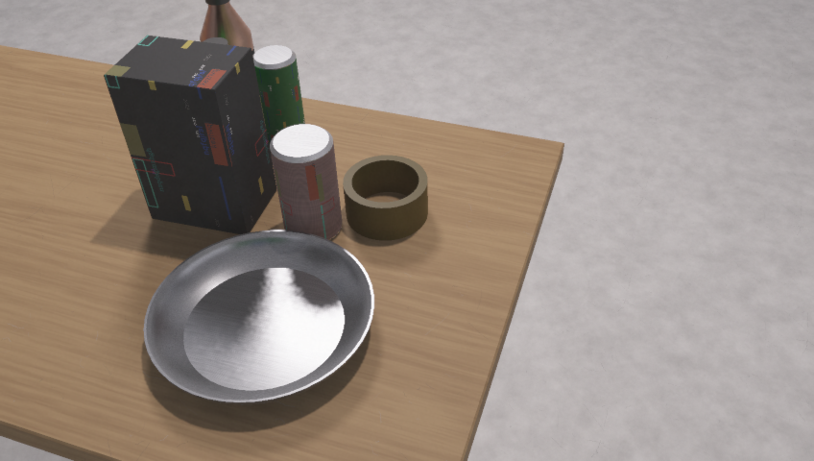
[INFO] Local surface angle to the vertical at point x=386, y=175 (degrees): 0
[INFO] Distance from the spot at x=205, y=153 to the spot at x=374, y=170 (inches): 8
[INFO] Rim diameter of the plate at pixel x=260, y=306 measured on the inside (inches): 9
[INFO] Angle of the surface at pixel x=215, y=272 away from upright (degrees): 59
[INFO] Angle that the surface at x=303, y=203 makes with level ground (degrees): 90
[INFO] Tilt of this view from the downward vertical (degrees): 48
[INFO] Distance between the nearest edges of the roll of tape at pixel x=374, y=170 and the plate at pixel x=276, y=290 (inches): 2
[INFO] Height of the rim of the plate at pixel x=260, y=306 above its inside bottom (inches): 1
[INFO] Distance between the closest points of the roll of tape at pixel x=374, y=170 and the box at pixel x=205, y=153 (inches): 4
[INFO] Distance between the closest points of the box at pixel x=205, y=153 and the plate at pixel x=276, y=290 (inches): 1
